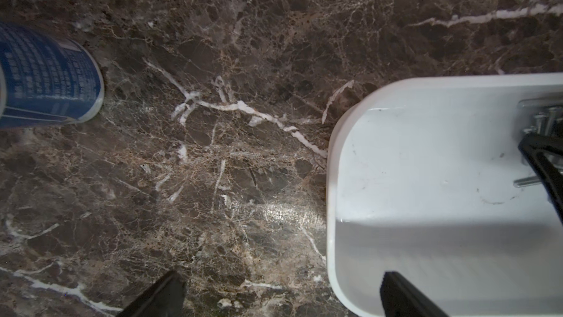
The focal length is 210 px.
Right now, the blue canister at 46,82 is 7 in from the gripper tips.
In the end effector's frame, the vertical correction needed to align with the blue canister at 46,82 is 3 in up.
